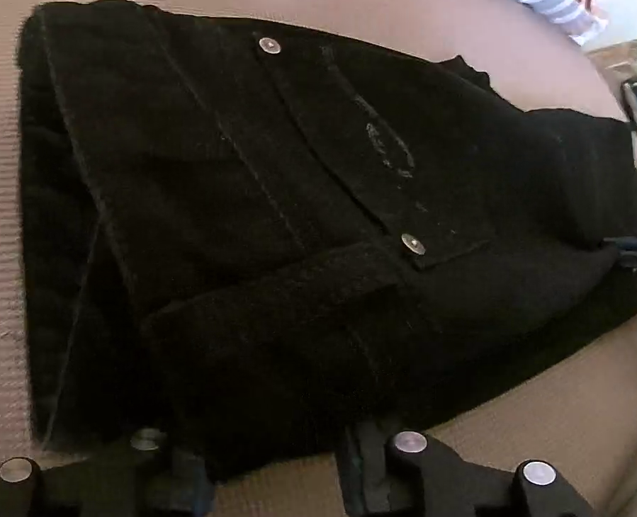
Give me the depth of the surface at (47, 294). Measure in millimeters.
127 millimeters.
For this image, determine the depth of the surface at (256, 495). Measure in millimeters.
The camera is 140 millimeters from the surface at (256, 495).
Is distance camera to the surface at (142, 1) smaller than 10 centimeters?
No
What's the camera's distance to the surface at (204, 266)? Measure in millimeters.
About 118 millimeters.
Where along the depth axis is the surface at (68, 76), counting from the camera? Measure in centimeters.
It's about 11.5 centimeters away.
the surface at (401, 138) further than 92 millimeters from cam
Yes
